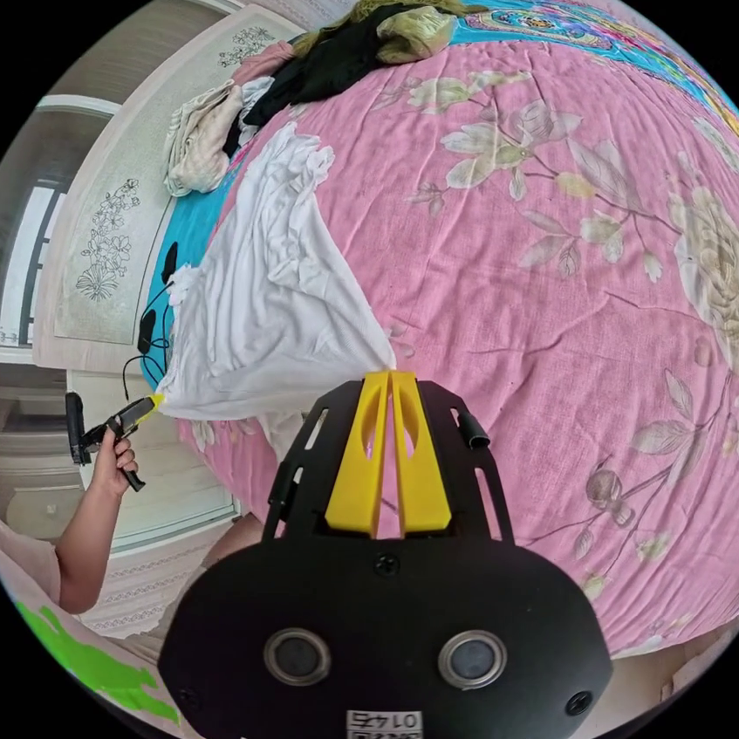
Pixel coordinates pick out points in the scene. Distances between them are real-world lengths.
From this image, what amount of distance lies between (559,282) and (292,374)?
0.244 meters

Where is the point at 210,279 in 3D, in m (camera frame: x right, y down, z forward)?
(-0.289, -0.161, 0.374)

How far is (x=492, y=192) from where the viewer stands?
161mm

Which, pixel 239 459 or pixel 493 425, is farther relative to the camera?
pixel 239 459

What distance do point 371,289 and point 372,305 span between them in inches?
0.62

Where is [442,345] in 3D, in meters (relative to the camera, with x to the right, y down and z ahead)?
(0.055, -0.018, 0.177)

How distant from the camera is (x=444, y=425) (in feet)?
0.275

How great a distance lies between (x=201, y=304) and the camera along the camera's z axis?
383mm

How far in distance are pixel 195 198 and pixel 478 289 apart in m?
0.882

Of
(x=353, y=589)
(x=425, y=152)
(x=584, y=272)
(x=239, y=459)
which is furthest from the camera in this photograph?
(x=239, y=459)

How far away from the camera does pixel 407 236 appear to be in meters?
0.194

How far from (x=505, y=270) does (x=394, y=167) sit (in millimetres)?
161

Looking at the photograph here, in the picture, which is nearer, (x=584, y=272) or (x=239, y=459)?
(x=584, y=272)

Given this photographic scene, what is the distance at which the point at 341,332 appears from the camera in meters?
0.209

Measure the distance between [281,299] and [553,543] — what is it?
0.345 m

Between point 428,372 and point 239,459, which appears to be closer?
point 428,372

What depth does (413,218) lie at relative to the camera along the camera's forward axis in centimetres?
19.1

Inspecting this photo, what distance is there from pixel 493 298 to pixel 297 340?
0.180m

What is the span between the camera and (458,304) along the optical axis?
0.574 ft

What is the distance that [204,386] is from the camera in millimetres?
343

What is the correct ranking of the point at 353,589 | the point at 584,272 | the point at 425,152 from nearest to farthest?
the point at 353,589 → the point at 584,272 → the point at 425,152

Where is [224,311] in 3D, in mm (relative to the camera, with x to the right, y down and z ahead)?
(-214, -85, 319)

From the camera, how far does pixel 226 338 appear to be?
306mm
